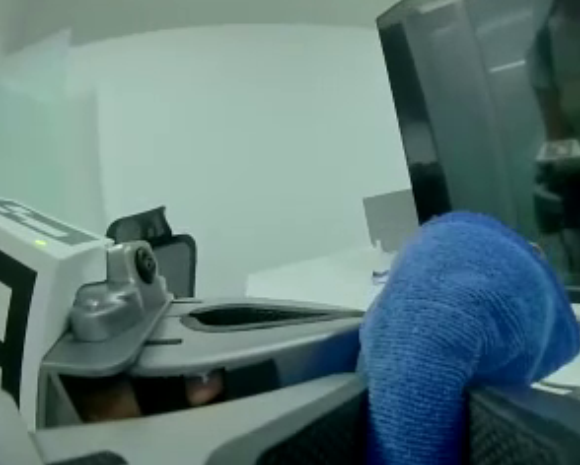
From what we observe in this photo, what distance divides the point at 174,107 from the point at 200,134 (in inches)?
10.58

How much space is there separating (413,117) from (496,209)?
14.8 centimetres

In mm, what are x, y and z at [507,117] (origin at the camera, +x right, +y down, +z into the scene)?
(189, -110, 209)

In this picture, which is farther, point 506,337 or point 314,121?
point 314,121

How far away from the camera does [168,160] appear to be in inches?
79.28

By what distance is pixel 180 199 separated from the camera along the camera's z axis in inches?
79.56

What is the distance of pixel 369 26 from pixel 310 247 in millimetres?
1945

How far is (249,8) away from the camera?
211.8 cm

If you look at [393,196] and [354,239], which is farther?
[354,239]

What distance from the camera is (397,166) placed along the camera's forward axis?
2.172m

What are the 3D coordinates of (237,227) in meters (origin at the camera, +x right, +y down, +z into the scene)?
(-0.341, -0.031, 2.051)

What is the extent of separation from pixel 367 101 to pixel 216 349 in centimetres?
239.4

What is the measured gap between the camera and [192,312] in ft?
0.517

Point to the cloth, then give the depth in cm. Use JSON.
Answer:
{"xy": [456, 316], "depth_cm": 7.3}

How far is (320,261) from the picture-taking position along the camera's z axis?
1399 mm

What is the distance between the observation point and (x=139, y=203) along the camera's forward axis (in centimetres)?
199.2

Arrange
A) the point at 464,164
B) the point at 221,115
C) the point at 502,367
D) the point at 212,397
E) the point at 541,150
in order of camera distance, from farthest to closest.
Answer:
1. the point at 221,115
2. the point at 464,164
3. the point at 541,150
4. the point at 212,397
5. the point at 502,367

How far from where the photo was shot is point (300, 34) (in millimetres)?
2149
